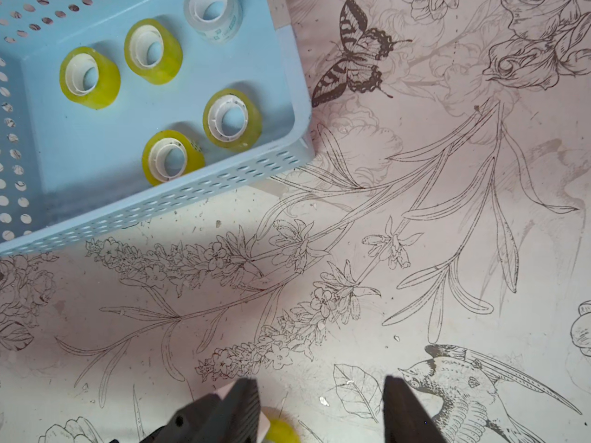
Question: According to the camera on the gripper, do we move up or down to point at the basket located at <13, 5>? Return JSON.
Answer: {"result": "up"}

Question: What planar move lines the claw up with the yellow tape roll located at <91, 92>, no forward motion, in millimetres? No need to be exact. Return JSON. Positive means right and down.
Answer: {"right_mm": -211, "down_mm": -58}

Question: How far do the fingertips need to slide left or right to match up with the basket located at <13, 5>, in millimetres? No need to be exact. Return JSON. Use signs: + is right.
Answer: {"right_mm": -269}

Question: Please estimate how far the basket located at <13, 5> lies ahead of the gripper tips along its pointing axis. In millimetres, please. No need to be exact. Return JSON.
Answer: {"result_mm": 254}

